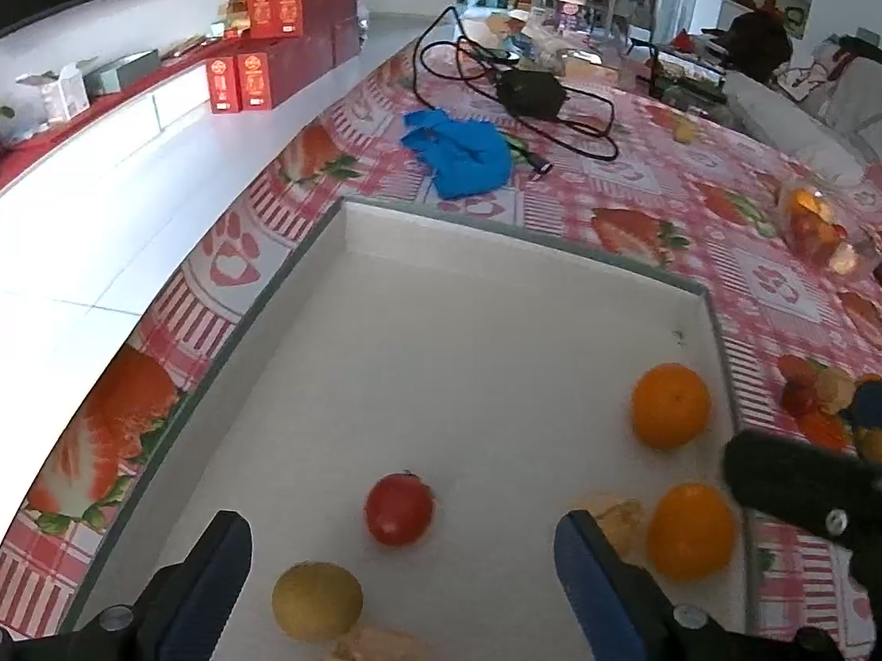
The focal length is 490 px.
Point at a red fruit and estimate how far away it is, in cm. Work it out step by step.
Location: (398, 503)
Edges: (364, 515), (435, 503)
Size in the image = √((435 - 364)² + (515 - 503)²) = 72 px
Physical size ≈ 2.4 cm
Distance from the camera = focal length · physical size / size in the image = 490 · 2.4 / 72 = 16.3 cm
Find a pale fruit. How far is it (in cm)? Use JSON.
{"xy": [318, 600], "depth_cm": 13.0}
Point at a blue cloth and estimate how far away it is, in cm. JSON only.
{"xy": [468, 155], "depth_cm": 34.8}
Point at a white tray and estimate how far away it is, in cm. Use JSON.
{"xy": [477, 360], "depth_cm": 22.3}
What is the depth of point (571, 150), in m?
0.393
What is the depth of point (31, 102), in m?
1.089
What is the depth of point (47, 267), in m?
1.138
